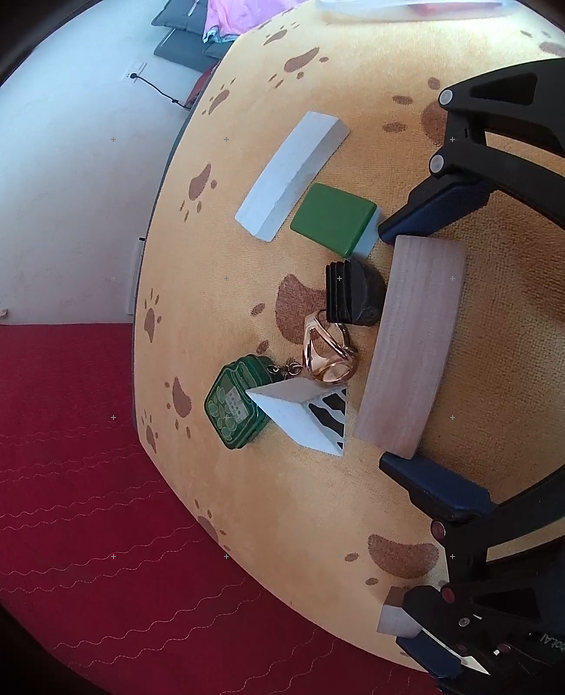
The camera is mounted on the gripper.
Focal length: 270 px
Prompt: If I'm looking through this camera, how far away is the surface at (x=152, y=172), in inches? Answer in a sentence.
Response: The range from the camera to the surface at (x=152, y=172) is 39.5 inches.

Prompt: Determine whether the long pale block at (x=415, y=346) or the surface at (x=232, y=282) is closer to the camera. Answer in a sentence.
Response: Comparing the long pale block at (x=415, y=346) and the surface at (x=232, y=282), the smaller distance from the camera belongs to the long pale block at (x=415, y=346).

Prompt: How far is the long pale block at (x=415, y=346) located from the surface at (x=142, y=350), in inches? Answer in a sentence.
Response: The direct distance between the long pale block at (x=415, y=346) and the surface at (x=142, y=350) works out to 13.5 inches.

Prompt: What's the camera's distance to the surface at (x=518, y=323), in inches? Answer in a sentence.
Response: The surface at (x=518, y=323) lies at roughly 3.3 inches from the camera.

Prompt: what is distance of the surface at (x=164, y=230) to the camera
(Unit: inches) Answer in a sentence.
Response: In this image, the depth of the surface at (x=164, y=230) is roughly 10.6 inches.

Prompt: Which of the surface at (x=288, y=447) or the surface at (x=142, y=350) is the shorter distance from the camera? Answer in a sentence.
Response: Of the surface at (x=288, y=447) and the surface at (x=142, y=350), the shallower in depth is the surface at (x=288, y=447).

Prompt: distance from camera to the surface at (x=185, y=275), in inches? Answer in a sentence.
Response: Relative to the camera, the surface at (x=185, y=275) sits at a depth of 9.1 inches.

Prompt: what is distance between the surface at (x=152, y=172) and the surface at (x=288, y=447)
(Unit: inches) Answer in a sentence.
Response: Taking depth into account, the surface at (x=152, y=172) and the surface at (x=288, y=447) are 59.3 inches apart.

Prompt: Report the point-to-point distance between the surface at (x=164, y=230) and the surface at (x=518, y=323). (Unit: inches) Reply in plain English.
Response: Straight-line distance, the surface at (x=164, y=230) to the surface at (x=518, y=323): 13.5 inches.

